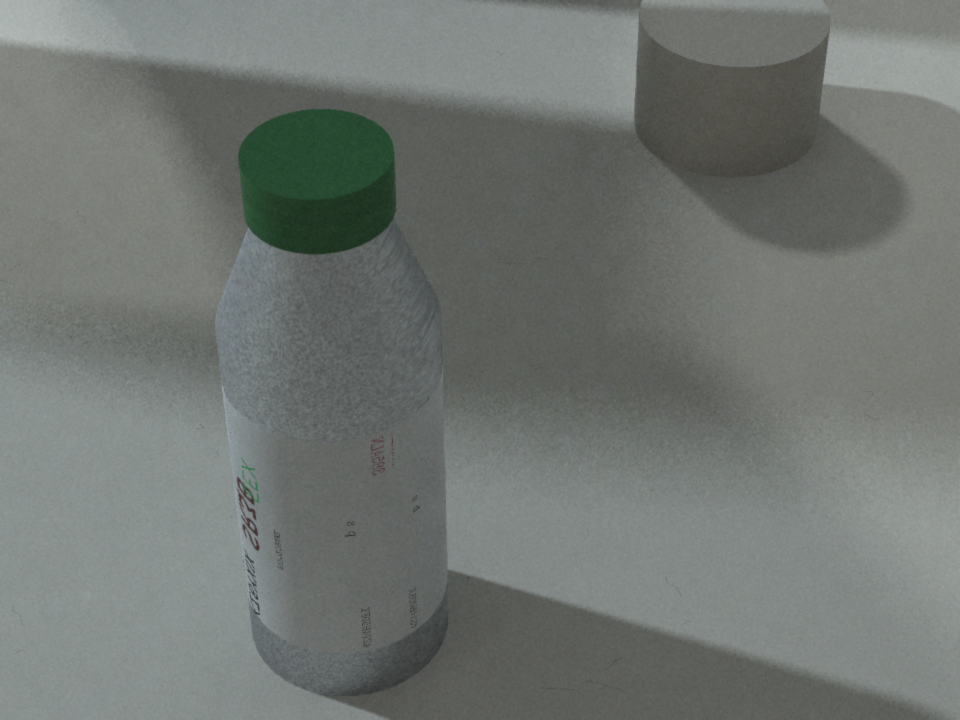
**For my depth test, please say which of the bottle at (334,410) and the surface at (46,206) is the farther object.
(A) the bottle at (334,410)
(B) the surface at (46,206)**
(B) the surface at (46,206)

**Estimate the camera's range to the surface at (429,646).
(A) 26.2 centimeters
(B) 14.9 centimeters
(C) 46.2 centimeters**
(C) 46.2 centimeters

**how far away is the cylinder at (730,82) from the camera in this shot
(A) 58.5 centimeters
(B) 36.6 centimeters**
(A) 58.5 centimeters

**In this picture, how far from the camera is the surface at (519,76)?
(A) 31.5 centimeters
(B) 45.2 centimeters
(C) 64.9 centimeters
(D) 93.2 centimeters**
(C) 64.9 centimeters

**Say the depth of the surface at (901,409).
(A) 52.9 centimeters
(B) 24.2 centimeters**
(A) 52.9 centimeters

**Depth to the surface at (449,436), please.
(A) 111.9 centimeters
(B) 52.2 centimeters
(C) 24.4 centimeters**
(B) 52.2 centimeters

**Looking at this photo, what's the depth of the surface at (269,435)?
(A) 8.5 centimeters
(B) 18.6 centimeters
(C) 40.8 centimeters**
(C) 40.8 centimeters

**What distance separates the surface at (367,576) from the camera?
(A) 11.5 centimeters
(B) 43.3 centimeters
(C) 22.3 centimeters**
(B) 43.3 centimeters

